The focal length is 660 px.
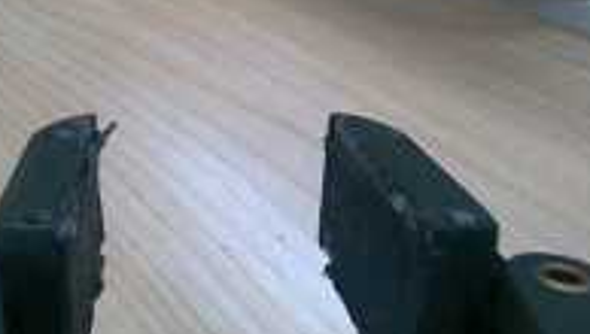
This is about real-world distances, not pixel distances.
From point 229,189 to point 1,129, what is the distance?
10.0 centimetres

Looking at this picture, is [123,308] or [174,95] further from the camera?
[174,95]

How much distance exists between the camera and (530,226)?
0.658 feet

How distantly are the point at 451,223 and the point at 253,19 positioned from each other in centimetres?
19.4

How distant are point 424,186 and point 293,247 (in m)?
0.123

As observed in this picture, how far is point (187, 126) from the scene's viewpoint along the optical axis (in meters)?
0.234

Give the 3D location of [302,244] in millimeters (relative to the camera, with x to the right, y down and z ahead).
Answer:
(1, 23, 205)

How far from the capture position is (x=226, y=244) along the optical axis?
20.7cm

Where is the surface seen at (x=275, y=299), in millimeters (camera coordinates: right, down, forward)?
(-6, 38, 196)

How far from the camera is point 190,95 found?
242 mm

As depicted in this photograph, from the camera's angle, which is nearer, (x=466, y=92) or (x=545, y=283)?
(x=545, y=283)

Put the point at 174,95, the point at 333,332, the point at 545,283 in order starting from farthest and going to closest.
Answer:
1. the point at 174,95
2. the point at 333,332
3. the point at 545,283

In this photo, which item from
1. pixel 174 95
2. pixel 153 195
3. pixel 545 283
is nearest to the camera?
pixel 545 283

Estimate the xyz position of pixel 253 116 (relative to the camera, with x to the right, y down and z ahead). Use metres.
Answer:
(-0.015, -0.018, 0.232)

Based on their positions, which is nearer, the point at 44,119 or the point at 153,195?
the point at 153,195

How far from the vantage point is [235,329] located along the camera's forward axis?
0.193 m

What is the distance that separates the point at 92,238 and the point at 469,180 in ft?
0.475

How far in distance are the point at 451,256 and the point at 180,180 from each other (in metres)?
0.155

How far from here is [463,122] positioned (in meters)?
0.221

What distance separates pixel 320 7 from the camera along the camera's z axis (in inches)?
10.10

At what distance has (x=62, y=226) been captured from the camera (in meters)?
0.070

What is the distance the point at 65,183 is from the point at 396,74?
0.563ft

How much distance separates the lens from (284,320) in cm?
19.3
